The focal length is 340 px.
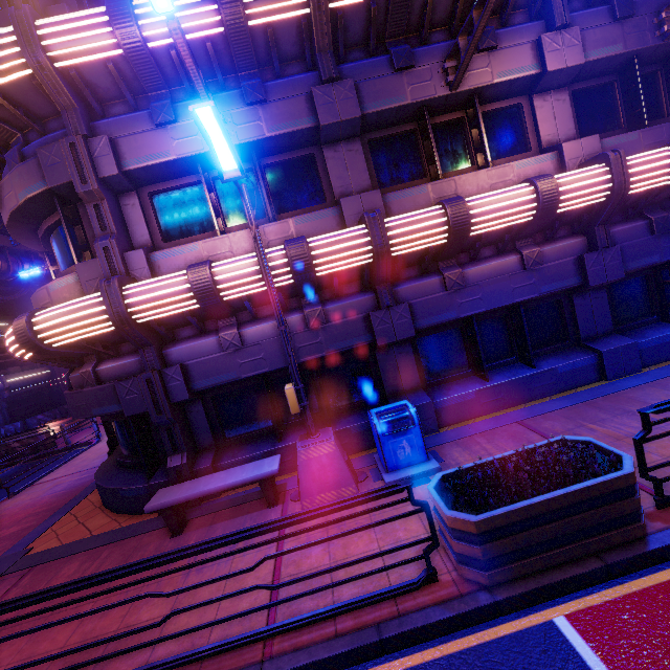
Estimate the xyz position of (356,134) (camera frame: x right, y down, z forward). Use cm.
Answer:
(47, -441, 737)

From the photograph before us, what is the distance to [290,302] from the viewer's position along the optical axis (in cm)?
734

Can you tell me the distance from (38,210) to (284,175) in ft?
17.6

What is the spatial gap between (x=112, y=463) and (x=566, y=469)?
10291mm

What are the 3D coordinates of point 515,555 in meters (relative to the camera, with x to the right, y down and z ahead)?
(1.92, 2.34, 3.56)

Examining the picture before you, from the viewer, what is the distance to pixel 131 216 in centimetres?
720

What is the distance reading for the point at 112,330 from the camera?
6.45 m

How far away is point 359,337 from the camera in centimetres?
736

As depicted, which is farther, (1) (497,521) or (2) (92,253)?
(2) (92,253)

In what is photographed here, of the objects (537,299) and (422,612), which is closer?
(422,612)

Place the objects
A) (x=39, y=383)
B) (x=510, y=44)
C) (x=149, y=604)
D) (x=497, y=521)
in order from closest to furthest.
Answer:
1. (x=497, y=521)
2. (x=149, y=604)
3. (x=510, y=44)
4. (x=39, y=383)

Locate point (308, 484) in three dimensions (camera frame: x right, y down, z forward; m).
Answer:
(-0.48, 2.66, 5.97)

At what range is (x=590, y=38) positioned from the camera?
287 inches

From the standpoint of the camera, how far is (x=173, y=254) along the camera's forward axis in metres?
6.93

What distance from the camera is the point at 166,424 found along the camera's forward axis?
22.9 ft

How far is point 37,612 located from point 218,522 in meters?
2.96

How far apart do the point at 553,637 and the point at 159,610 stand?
186 inches

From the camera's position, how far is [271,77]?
6.98 meters

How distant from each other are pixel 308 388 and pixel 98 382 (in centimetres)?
456

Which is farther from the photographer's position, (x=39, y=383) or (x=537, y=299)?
(x=39, y=383)

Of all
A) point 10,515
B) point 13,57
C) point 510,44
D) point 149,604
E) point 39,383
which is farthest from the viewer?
point 39,383

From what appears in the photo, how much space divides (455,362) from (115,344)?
781cm

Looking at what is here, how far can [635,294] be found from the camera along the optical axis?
8555 mm
